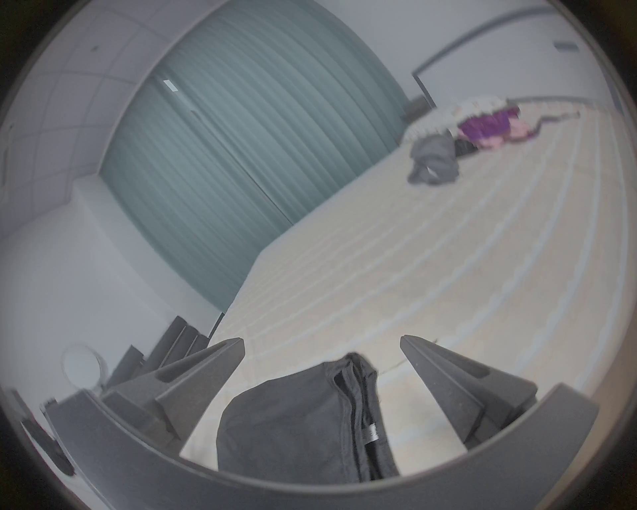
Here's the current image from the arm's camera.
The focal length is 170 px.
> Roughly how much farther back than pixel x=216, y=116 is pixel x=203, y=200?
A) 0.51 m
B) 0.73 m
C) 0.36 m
C) 0.36 m
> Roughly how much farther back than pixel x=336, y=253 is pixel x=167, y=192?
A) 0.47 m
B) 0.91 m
B) 0.91 m
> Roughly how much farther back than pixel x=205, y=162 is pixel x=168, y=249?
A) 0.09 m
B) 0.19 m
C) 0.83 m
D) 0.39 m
D) 0.39 m
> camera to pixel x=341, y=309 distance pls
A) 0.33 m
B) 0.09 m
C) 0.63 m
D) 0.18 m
A) 0.33 m
